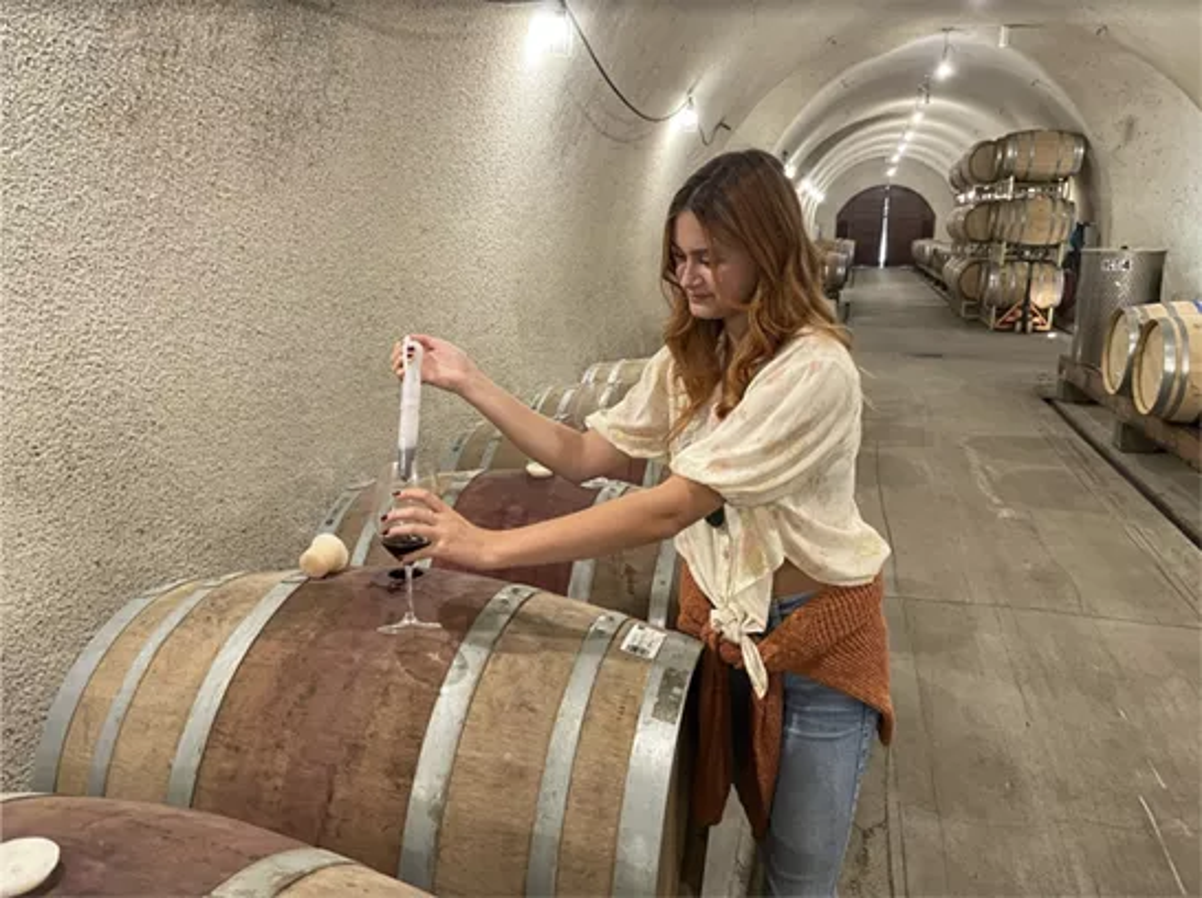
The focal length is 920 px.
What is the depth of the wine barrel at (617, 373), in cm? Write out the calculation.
Opposite edges: (581, 375), (642, 372)
Physical span ≈ 29.7 cm
Apparent span = √((642 - 581)² + (375 - 372)²) = 61 px
Depth = focal length × physical span / apparent span = 920 × 29.7 / 61 = 447.9 cm
